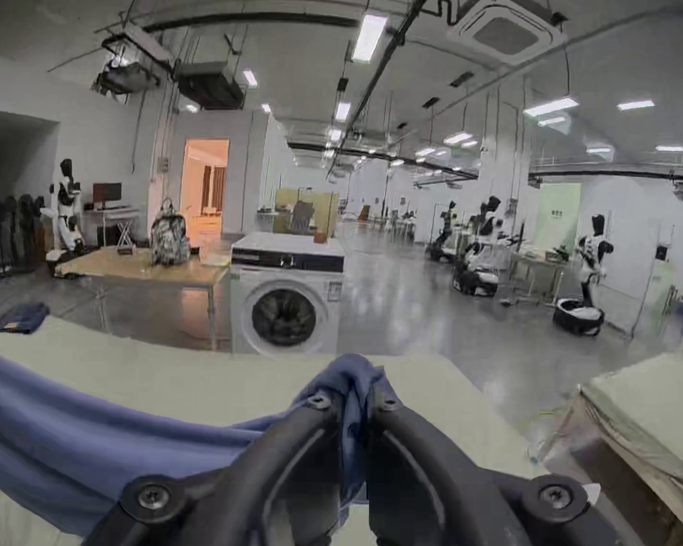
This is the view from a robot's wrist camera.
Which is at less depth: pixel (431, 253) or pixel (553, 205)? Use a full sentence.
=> Of the two, pixel (431, 253) and pixel (553, 205), the one nearest the camera is pixel (553, 205).
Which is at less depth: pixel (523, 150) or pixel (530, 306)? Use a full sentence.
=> Of the two, pixel (523, 150) and pixel (530, 306), the one nearest the camera is pixel (530, 306).
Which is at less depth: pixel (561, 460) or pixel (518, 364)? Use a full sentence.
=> Of the two, pixel (561, 460) and pixel (518, 364), the one nearest the camera is pixel (561, 460).
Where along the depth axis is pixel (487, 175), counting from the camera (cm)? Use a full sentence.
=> Pixel (487, 175) is at a depth of 578 cm.
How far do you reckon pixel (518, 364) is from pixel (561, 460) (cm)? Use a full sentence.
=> The estimated distance from pixel (561, 460) to pixel (518, 364) is 113 cm.
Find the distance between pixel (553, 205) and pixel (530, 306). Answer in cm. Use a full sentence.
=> Measured in 3D, the distance from pixel (553, 205) to pixel (530, 306) is 193 cm.
